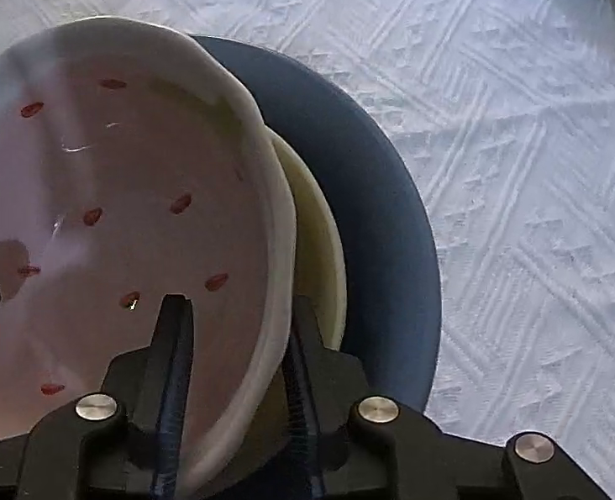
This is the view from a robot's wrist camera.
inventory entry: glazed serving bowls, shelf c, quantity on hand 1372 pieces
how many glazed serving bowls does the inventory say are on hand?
the inventory lists 1372 pieces on hand.

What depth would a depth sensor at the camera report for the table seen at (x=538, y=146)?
Approximately 21.1 cm.

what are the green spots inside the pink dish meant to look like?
they're red, not green, and look like little seeds

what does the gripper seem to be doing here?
stacking or unstacking dishes

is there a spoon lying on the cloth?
no, no spoon in view

